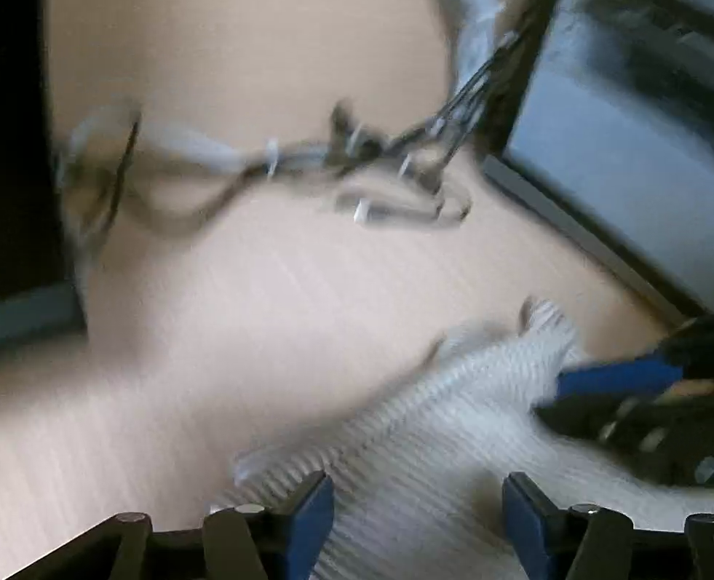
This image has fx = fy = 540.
The distance between the lens and the spot at pixel [291, 78] is 39.3 cm.
Measured from the camera, the spot at pixel [529, 14] is 39.7 cm away.
The spot at pixel [165, 445] is at a depth of 22.1 cm.
The scene depth at the spot at pixel [684, 255] is 34.1 cm.
The range from the camera to the spot at pixel [292, 52] is 37.9 cm.
In camera coordinates, the spot at pixel [41, 263] has a depth of 13.2 cm.
